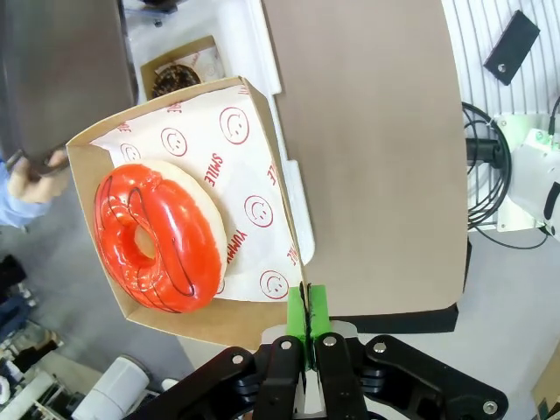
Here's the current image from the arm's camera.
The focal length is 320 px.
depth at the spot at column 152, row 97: 0.461 metres
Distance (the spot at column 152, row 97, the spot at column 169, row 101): 0.373 metres
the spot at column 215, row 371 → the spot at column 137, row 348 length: 3.030 metres
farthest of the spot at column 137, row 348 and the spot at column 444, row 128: the spot at column 137, row 348
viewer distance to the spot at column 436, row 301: 0.514 metres
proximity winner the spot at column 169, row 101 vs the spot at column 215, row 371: the spot at column 215, row 371
